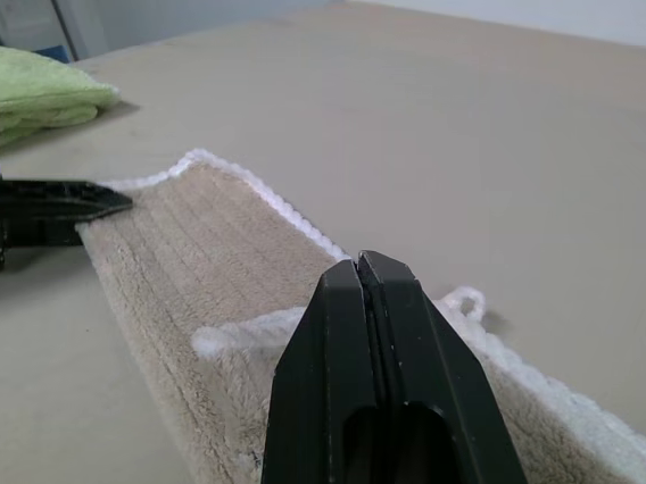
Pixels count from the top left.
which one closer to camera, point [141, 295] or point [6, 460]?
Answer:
point [6, 460]
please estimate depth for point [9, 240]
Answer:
around 24.6 cm
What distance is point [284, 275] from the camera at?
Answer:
around 22.6 cm
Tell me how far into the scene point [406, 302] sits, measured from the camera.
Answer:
around 7.2 cm
